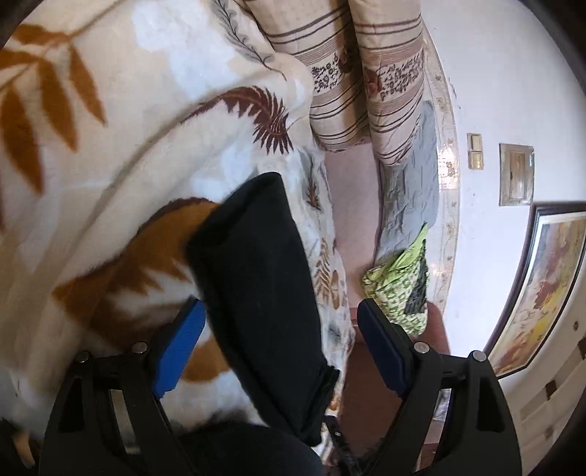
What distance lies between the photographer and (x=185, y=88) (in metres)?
0.10

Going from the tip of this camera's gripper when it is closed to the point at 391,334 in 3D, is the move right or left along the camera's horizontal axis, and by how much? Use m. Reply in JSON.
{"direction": "right", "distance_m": 0.045}

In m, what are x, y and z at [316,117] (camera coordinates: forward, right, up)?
(0.376, 0.065, 0.228)

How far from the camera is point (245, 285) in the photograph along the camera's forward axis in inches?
5.42

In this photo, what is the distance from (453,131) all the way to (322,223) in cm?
84.4

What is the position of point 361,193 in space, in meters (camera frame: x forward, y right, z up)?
(0.681, 0.256, 0.145)

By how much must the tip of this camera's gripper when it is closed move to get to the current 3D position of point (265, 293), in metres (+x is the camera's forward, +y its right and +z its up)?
(0.028, -0.011, -0.004)

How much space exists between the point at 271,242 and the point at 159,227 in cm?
9.2

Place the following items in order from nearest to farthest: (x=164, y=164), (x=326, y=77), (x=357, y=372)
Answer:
1. (x=164, y=164)
2. (x=326, y=77)
3. (x=357, y=372)

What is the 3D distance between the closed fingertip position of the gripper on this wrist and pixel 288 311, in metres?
0.07

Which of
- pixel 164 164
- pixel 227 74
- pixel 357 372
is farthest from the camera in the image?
pixel 357 372

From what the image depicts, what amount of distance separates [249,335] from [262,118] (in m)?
0.15

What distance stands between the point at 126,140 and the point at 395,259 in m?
0.82

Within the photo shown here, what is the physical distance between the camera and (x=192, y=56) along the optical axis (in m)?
0.10

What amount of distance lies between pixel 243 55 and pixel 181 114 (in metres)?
0.11

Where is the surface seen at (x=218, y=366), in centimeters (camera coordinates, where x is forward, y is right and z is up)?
(12.6, -4.1, -8.3)

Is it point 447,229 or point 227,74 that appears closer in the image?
point 227,74

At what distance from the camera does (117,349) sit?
6.7 cm

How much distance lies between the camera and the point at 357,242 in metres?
0.75

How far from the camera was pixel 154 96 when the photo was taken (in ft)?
0.26

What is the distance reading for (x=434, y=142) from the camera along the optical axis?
2.206 ft

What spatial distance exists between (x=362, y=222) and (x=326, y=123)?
1.347ft

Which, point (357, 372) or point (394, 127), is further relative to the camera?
point (357, 372)

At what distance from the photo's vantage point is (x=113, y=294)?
0.07m

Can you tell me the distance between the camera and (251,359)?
0.14 m

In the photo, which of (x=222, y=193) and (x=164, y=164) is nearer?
(x=164, y=164)

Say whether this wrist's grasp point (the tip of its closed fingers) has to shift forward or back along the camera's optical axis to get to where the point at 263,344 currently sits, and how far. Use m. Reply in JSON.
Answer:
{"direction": "forward", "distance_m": 0.024}
